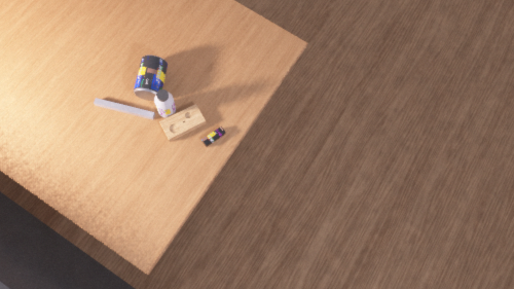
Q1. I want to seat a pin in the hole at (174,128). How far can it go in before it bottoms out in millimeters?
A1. Roughly 4 millimeters.

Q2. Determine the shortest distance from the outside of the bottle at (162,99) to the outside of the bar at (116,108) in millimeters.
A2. Roughly 11 millimeters.

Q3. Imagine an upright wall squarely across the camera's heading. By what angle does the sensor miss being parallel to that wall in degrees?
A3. Roughly 72 deg.

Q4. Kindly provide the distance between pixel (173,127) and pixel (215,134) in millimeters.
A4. Roughly 116 millimeters.

